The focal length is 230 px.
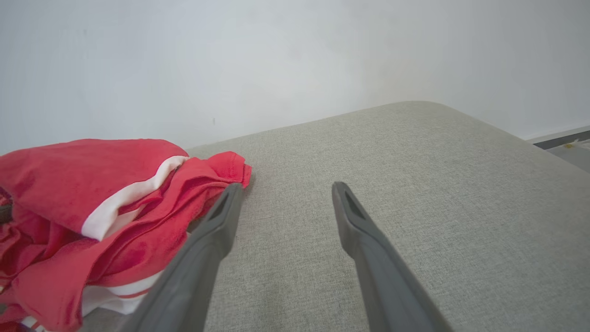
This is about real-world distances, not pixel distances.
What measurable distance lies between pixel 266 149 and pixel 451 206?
0.248 metres

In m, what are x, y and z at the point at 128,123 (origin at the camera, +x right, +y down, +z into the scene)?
(-0.423, -0.152, 0.546)

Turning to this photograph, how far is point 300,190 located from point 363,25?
455mm

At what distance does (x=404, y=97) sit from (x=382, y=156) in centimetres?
40.3

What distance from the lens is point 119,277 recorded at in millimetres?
150

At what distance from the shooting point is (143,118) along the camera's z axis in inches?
21.46

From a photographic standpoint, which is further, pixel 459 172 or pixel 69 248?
pixel 459 172

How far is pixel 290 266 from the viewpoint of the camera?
7.00 inches

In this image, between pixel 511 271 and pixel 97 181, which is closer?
pixel 511 271

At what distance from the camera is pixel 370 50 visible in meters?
0.515

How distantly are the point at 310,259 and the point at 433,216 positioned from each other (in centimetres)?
11.4

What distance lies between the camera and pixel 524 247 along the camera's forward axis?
0.160 meters

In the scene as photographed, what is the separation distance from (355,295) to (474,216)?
12.8 cm

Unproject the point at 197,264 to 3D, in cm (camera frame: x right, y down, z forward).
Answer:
(-3.1, 2.5, 6.9)

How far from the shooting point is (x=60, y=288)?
0.453ft

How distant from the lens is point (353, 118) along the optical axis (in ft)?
1.322

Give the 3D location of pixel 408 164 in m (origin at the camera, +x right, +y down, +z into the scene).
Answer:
(0.128, -0.023, 0.257)

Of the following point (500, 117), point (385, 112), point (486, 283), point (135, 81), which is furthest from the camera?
point (500, 117)

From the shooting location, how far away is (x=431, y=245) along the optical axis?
17.4cm

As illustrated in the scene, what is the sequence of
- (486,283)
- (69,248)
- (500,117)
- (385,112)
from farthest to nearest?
1. (500,117)
2. (385,112)
3. (69,248)
4. (486,283)

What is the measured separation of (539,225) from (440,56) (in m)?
0.520

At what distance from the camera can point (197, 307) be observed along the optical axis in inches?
2.50

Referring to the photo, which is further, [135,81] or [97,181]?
[135,81]
